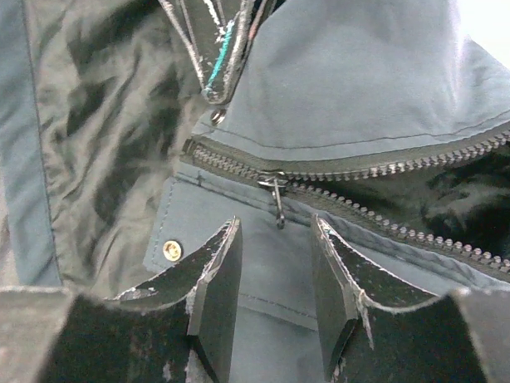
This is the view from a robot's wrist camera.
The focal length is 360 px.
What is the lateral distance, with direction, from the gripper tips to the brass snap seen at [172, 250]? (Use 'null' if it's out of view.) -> About 2.1 inches left.
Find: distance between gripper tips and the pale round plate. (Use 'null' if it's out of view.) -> null
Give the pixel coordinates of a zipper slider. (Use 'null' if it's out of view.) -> [272, 184]
